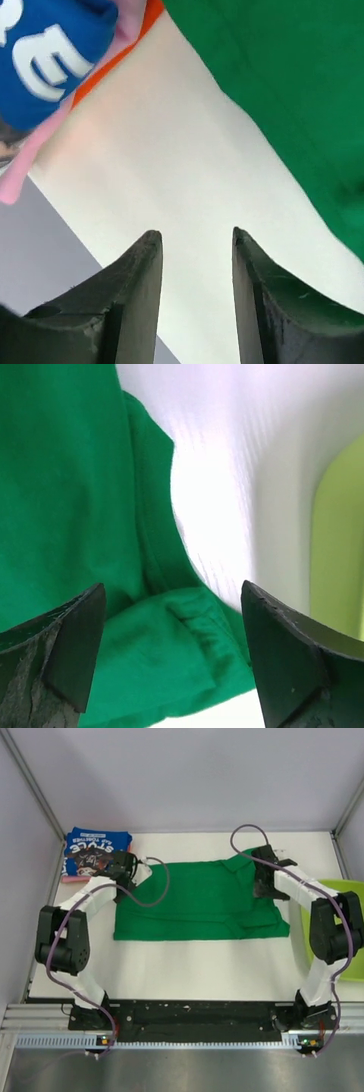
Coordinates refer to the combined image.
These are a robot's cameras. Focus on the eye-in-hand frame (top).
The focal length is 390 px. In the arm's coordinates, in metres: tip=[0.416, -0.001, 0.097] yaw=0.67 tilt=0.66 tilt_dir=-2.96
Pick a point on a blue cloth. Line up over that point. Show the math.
Blue cloth: pixel (18, 39)
Where the gripper would land: (278, 161)
Error right in the picture ≈ -0.066 m
Error up in the picture ≈ 0.069 m
Picture right, in the arm's axes = (cos(yaw), sin(yaw)) = (cos(0.67), sin(0.67)) = (0.784, 0.621)
Picture up, in the arm's axes = (-sin(yaw), cos(yaw)) = (-0.621, 0.784)
Move = error right · picture right + error up · picture up = -0.066 · (0.784, 0.621) + 0.069 · (-0.621, 0.784) = (-0.095, 0.013) m
Goal = tip + move = (0.416, -0.001) + (-0.095, 0.013) = (0.321, 0.012) m
Distance to move = √((-0.095)² + 0.013²) = 0.096 m
Lined up before the move (within 0.02 m)? 0.096 ≥ 0.02, so no
